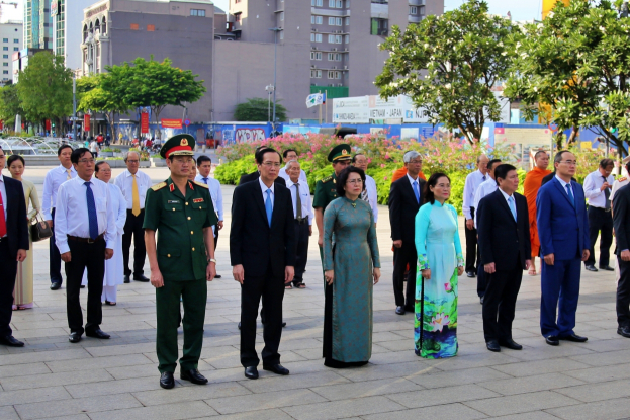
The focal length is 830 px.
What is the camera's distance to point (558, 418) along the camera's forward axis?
5.67 metres

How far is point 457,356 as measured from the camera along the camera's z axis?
740 centimetres

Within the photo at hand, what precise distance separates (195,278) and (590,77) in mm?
13518

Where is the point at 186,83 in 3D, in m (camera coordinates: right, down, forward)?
(-10.99, -10.82, 70.82)

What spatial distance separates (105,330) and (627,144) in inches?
548

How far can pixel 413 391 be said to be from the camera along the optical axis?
628 centimetres

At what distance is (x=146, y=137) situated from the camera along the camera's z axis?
207 ft

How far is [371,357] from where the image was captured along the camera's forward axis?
7.30 m

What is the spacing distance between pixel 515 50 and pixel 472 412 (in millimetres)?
14417

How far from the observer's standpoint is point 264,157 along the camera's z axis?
696 centimetres

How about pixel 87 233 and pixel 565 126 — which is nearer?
pixel 87 233

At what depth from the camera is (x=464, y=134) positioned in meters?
27.0

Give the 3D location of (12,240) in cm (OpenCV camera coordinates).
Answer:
(-270, 27, 739)

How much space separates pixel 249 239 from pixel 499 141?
15764mm

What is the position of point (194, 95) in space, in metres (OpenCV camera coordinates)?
(-10.46, -9.93, 71.95)

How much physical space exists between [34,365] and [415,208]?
444 centimetres

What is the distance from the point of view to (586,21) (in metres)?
17.1

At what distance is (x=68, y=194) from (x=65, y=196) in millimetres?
34

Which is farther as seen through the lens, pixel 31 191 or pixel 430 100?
pixel 430 100

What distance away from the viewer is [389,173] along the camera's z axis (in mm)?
23128

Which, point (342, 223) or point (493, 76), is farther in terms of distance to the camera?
point (493, 76)

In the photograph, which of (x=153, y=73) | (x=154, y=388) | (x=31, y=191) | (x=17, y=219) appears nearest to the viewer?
(x=154, y=388)

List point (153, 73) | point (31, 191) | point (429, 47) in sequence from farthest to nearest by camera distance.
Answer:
point (153, 73)
point (429, 47)
point (31, 191)
